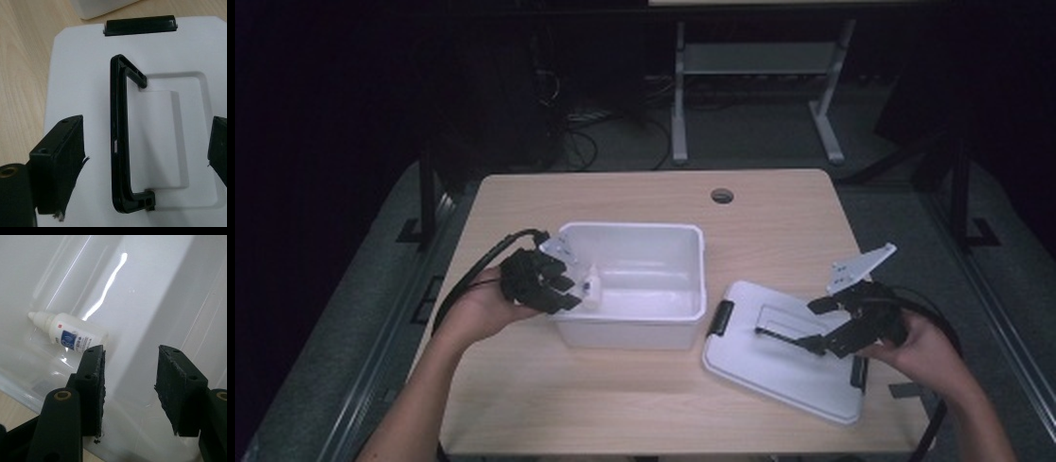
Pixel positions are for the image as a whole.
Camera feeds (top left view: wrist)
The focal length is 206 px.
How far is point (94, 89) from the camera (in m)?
0.18
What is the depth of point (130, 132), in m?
0.17
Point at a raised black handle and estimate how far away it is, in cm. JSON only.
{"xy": [117, 132], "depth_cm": 12.6}
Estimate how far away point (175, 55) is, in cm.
18.8
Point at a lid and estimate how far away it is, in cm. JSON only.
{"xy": [210, 57], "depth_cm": 18.4}
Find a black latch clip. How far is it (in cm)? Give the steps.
Pixel: (140, 24)
Endpoints: (105, 28), (175, 23)
Size in pixels = √((175 − 105)² + (28 − 23)²) = 70 px
Real size ≈ 6.8 cm
Distance = focal length × real size / size in pixels = 206 × 6.8 / 70 = 20.0 cm
